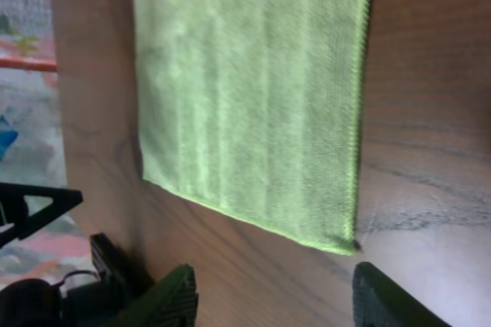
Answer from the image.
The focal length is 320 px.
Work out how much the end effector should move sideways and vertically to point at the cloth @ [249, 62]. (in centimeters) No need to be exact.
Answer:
left by 1 and up by 5
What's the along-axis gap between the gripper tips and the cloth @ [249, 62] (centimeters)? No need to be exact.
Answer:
15
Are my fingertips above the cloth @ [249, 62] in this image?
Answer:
no
